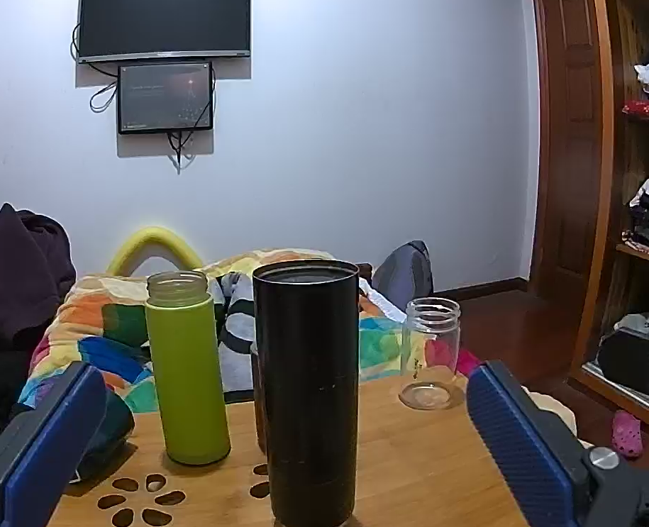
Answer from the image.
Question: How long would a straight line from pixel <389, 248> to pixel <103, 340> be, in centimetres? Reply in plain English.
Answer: The distance is about 165 centimeters.

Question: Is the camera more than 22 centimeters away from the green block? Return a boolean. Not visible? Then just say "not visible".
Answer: not visible

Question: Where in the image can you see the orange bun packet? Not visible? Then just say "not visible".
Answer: not visible

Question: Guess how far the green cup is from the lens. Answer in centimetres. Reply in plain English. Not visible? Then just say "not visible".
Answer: The camera is 35 centimeters from the green cup.

